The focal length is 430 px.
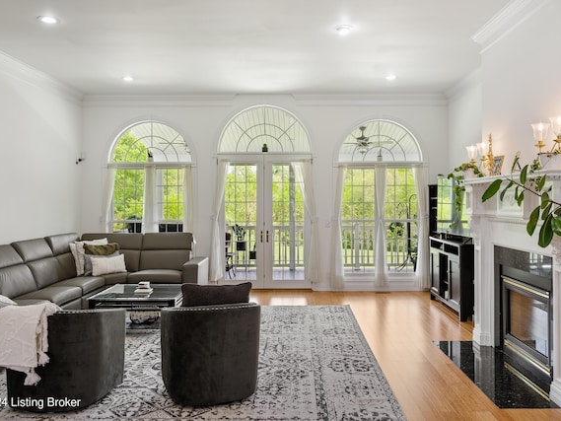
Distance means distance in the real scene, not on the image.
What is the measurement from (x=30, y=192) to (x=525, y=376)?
19.9ft

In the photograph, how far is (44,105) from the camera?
6219 mm

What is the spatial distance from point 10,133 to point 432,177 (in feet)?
20.1

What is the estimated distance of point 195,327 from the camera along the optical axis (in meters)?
2.94

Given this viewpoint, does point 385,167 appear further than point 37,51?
Yes

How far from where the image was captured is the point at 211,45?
16.1 feet

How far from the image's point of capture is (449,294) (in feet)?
19.0

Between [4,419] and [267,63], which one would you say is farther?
[267,63]

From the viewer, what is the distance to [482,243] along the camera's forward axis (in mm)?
4407

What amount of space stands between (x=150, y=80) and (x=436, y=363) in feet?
17.2

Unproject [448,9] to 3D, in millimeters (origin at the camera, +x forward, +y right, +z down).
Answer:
(3943, 1530, -1835)

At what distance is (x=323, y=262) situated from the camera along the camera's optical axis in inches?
283

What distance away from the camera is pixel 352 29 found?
14.4 ft

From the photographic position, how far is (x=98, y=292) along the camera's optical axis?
5.61m

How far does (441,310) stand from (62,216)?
5741mm

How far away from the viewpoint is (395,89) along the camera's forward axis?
681 centimetres

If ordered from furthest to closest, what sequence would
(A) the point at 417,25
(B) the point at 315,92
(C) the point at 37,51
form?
(B) the point at 315,92, (C) the point at 37,51, (A) the point at 417,25

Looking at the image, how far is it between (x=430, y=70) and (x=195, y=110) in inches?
146

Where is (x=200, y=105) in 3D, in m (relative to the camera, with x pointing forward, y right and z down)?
(7.22, -1.32, -1.73)

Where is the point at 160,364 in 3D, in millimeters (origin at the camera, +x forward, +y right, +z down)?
(3847, -1058, 1354)

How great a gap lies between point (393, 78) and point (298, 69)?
1428 mm

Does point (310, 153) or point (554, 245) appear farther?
point (310, 153)

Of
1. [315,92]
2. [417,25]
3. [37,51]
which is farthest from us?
[315,92]
